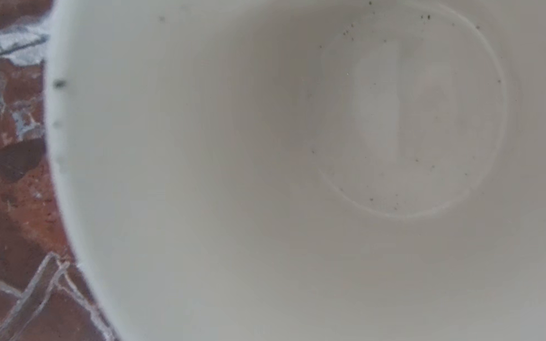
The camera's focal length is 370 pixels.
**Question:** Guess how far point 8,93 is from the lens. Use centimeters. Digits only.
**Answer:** 18.6

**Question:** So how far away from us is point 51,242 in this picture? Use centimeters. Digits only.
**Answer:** 18.7

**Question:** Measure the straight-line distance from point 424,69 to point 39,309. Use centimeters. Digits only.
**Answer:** 18.7

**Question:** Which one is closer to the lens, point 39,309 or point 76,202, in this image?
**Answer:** point 76,202

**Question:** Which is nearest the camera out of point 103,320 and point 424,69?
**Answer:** point 424,69

